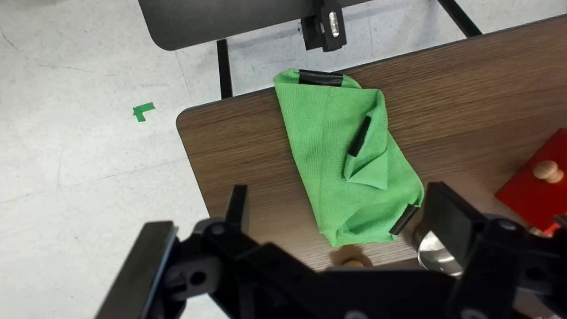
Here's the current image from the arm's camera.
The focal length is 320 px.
- In three-dimensional space, how far apart are the cloth near [319, 141] and pixel [66, 212]? Tell me briefly.
- Around 1.226 m, point to point.
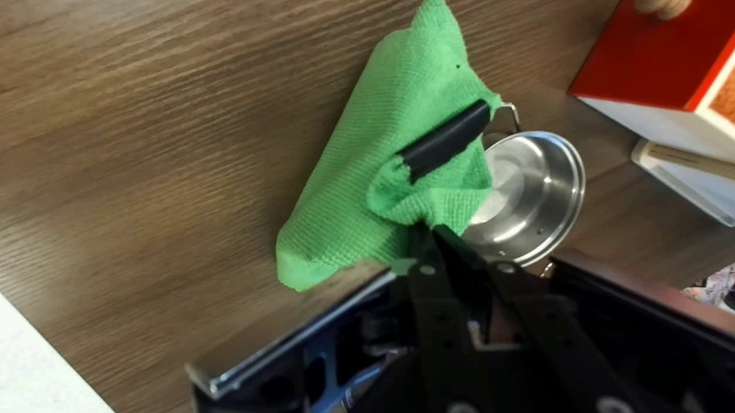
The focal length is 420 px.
- In three-dimensional space, how far apart are the steel pot near [536, 195] and the black strip near [445, 140]? Tell me briefly.
- Around 0.162 m, point to point.
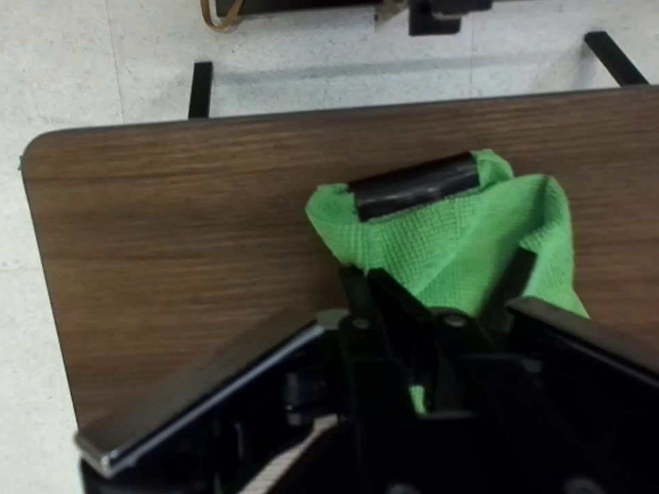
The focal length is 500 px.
- In three-dimensional space, how far apart are pixel [618, 341] and pixel [175, 114]? Tell me briefly.
- Around 0.863 m, point to point.
